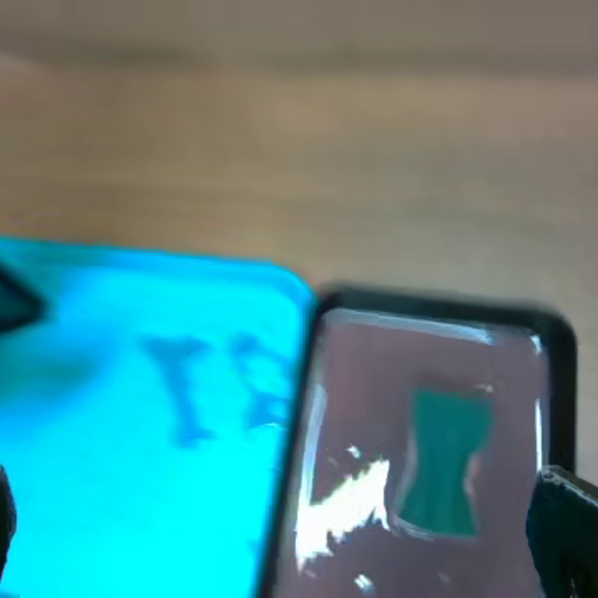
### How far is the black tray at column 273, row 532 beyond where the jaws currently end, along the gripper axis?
~21.0 cm

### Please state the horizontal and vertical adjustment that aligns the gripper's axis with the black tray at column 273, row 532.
right by 0.3 cm, then down by 24.4 cm

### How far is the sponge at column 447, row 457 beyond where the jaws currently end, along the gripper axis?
~22.1 cm

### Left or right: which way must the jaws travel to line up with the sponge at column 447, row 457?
right

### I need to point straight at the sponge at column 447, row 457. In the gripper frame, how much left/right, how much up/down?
right by 12.3 cm, then down by 18.5 cm

